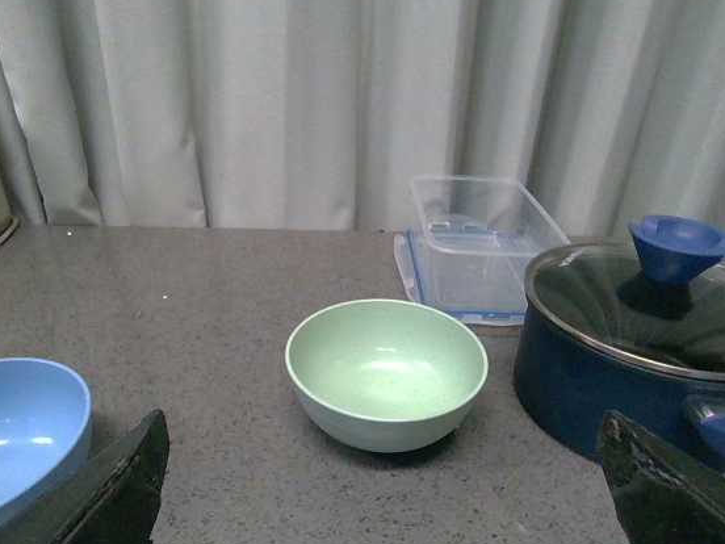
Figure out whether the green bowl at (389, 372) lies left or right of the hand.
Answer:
Easy: right.
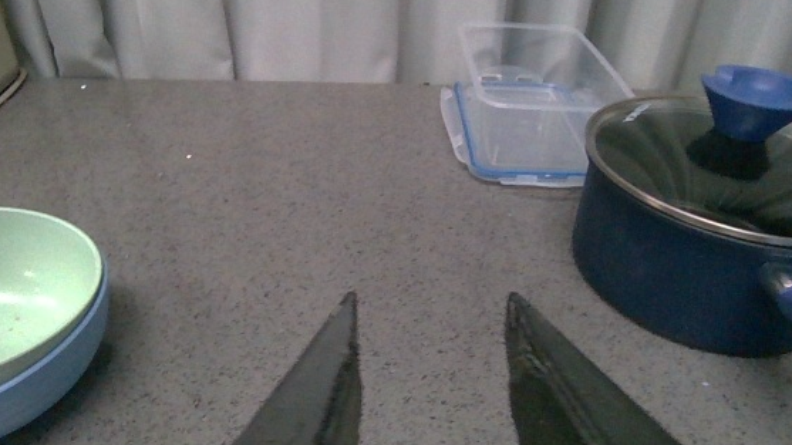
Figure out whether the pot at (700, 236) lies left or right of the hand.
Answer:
Easy: right.
